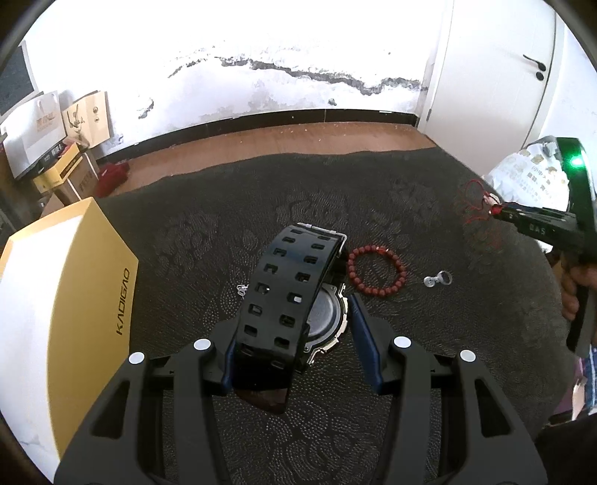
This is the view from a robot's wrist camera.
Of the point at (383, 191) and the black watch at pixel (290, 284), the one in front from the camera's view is the black watch at pixel (290, 284).
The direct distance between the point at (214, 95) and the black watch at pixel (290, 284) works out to one hundred forty-five centimetres.
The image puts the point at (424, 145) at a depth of one hundred thirty-seven centimetres.
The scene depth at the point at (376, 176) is thirty-four centimetres.
